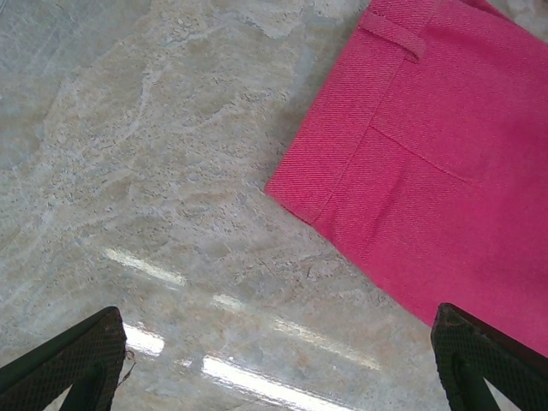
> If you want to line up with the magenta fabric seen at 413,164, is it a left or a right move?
right
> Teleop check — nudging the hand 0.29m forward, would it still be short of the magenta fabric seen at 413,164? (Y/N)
N
